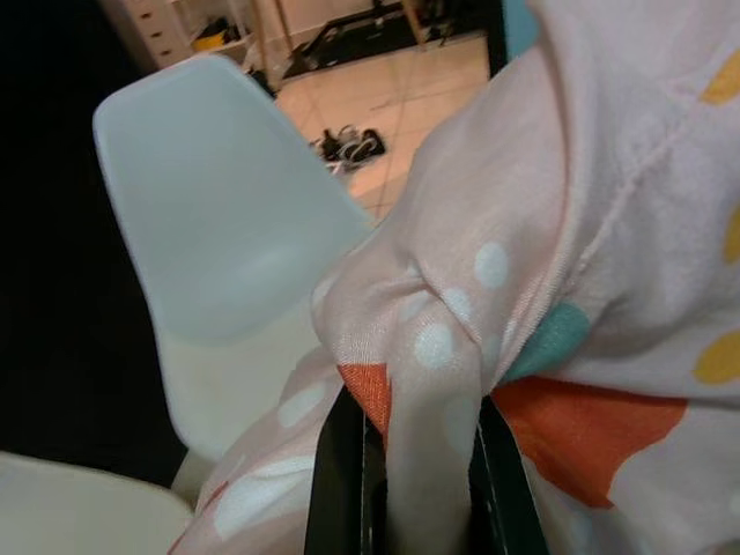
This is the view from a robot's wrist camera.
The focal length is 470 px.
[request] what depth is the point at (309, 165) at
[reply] 33.0 inches
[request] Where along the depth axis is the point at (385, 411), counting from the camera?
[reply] 3.0 inches
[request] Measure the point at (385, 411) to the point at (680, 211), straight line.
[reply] 2.7 inches
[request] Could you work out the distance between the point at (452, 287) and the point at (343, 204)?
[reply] 30.8 inches
